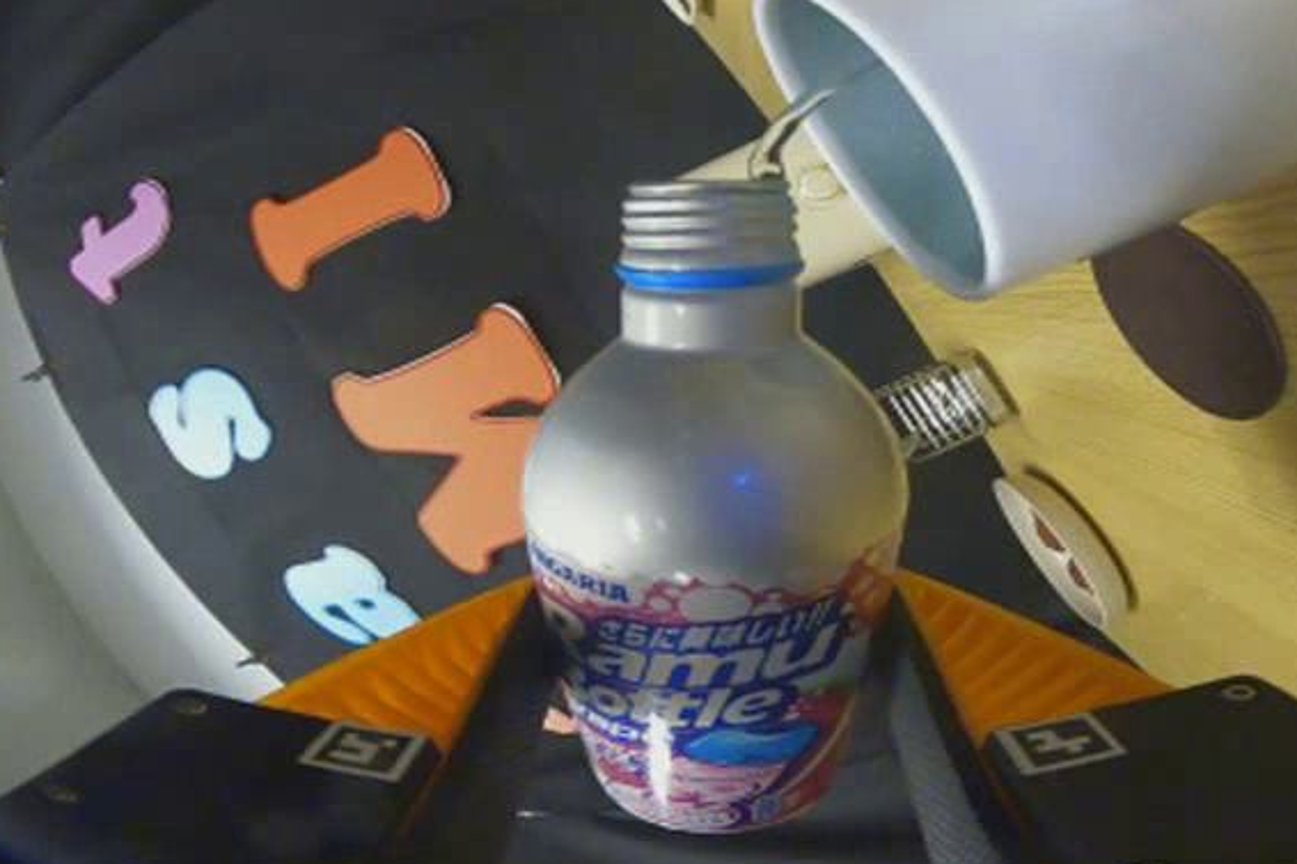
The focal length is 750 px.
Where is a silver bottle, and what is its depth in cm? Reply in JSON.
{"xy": [718, 466], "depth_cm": 10.0}
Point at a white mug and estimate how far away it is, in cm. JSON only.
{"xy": [1103, 46], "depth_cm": 6.5}
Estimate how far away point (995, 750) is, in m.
0.07
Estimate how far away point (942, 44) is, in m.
0.07
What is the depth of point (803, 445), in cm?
10.4
